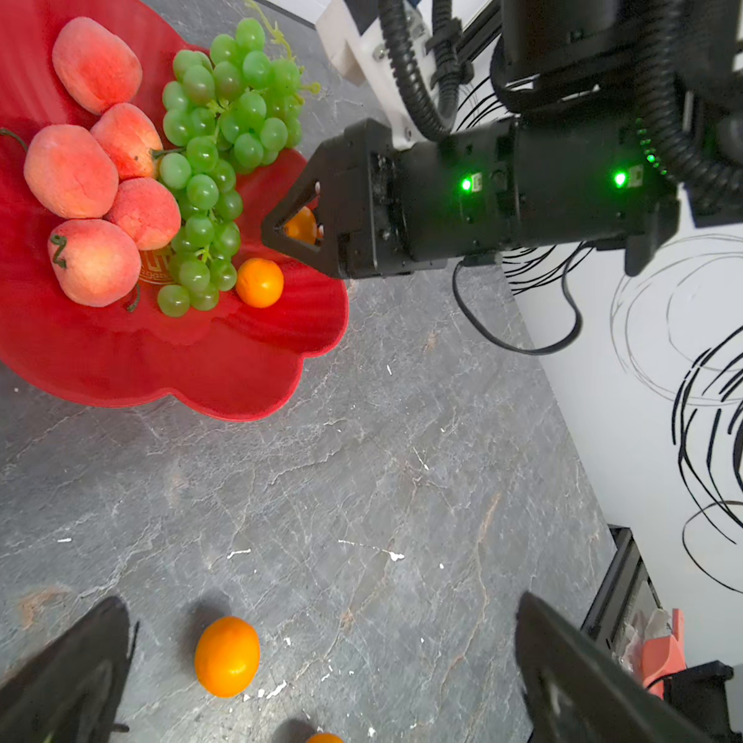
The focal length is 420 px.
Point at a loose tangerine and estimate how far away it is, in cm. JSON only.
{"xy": [226, 656], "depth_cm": 20.2}
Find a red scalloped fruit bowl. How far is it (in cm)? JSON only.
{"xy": [134, 361], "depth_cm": 22.3}
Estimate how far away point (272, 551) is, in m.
0.261
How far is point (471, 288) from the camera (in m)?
0.540
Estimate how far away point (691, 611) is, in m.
0.591
